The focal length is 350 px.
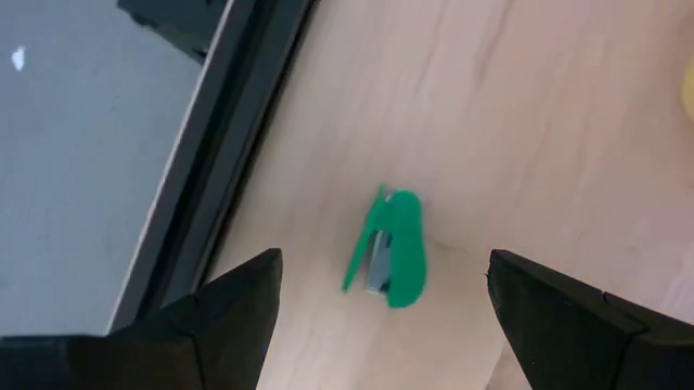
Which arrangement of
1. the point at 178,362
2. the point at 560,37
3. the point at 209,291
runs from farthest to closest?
the point at 560,37
the point at 209,291
the point at 178,362

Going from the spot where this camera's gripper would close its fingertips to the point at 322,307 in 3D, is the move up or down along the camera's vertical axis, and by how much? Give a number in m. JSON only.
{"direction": "down", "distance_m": 0.019}

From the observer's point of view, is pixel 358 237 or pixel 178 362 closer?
pixel 178 362

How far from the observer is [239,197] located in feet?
0.393

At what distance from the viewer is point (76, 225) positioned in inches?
4.85

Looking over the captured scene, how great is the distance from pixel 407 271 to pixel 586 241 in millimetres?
66

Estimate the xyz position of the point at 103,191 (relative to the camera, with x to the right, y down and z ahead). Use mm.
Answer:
(-86, -3, 122)

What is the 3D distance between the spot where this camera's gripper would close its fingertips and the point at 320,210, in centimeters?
2.7

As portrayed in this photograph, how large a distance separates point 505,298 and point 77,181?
5.68 inches

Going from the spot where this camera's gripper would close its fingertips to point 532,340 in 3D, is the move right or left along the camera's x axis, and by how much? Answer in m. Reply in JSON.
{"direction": "right", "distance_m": 0.034}

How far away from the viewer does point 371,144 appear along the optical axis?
0.388 ft

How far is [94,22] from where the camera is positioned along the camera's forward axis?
11.7 cm

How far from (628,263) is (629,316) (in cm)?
7.3

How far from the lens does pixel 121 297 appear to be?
0.359 feet

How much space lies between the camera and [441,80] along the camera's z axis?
0.116 m

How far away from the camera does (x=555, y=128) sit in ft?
0.385

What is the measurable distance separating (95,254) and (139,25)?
0.265 feet

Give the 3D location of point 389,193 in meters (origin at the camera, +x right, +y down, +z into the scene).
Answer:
(0.014, -0.002, 0.120)

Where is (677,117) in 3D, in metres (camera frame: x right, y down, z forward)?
(0.109, -0.027, 0.116)

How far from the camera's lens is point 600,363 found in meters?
0.064

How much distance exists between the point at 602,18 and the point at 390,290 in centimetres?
11.2

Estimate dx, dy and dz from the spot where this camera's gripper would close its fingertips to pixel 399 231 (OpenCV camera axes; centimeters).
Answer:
(0.5, -0.9, -0.4)

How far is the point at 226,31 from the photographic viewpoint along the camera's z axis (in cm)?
10.1

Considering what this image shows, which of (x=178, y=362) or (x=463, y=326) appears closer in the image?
(x=178, y=362)

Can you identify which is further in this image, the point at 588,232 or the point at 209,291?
the point at 588,232

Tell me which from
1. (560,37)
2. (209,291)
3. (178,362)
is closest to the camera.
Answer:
(178,362)

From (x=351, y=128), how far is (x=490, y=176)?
0.163ft
